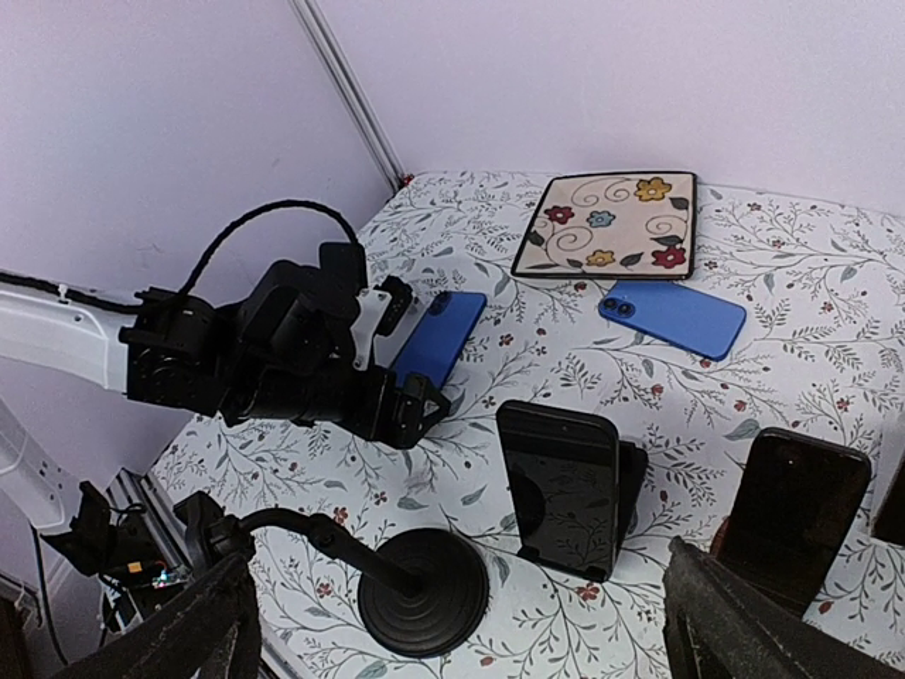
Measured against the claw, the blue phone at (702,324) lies right.
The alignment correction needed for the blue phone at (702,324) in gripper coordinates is 0.237 meters right and 0.081 meters down.
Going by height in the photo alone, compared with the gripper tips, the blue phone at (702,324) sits higher.
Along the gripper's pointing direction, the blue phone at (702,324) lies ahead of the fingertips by 0.322 meters.
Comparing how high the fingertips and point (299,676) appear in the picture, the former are higher.
